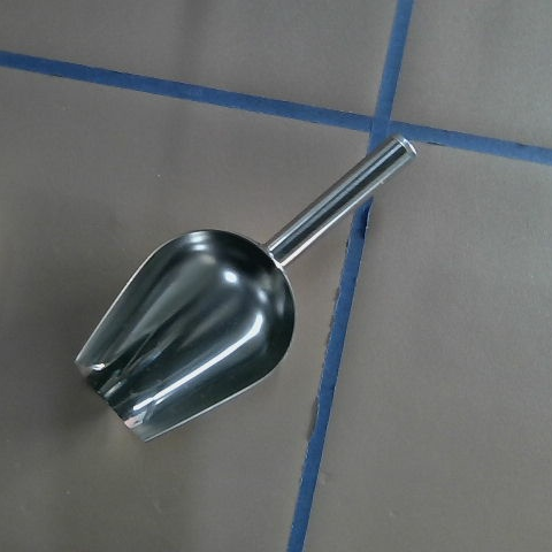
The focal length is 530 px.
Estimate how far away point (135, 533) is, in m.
0.354
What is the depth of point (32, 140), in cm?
34.9
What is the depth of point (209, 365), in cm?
32.2
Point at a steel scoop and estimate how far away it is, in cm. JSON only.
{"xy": [199, 324], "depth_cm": 32.0}
